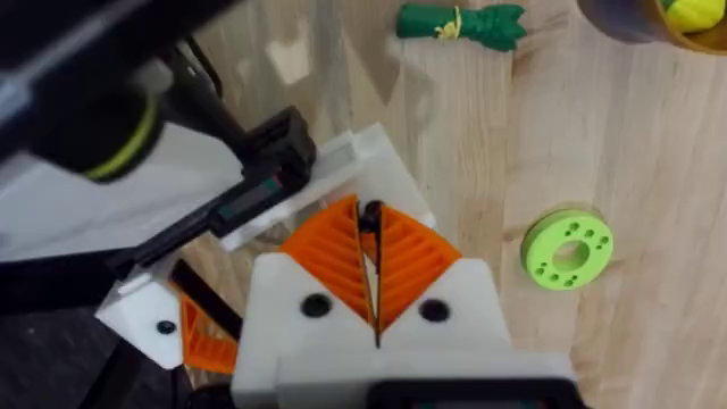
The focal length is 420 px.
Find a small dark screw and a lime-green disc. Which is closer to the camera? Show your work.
Small dark screw: at (316, 306), depth ≈ 13.8 cm
Lime-green disc: at (566, 249), depth ≈ 43.3 cm
Depths: 13.8 < 43.3
Closer: small dark screw
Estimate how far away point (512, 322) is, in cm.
47.4
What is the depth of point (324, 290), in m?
0.143
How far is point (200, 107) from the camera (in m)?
0.170
